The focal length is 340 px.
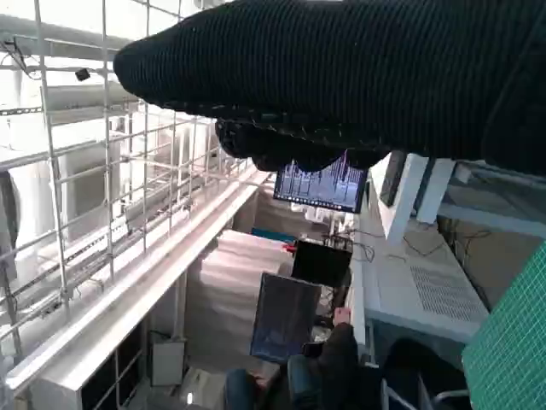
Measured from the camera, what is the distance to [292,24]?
0.060 m

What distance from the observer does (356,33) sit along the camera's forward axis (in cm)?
5.7

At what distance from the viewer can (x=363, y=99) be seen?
0.193 ft

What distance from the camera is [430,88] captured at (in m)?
0.055

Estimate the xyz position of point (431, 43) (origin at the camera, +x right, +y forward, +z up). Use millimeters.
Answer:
(25, 54, 25)

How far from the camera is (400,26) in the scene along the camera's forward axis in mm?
55

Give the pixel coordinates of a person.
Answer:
(328, 363)

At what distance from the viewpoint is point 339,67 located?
0.059 meters

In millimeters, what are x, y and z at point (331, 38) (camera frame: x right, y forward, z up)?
(10, 58, 28)

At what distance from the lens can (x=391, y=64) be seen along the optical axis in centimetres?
5.6

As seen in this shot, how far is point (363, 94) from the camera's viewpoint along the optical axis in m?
0.059
